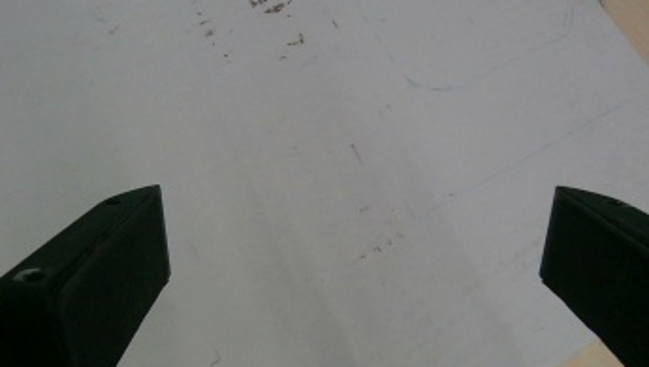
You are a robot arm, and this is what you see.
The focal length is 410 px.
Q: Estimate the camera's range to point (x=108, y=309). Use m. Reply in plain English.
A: That's 0.070 m.
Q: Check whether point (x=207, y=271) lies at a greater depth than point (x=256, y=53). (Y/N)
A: N
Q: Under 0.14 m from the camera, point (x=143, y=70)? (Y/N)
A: N
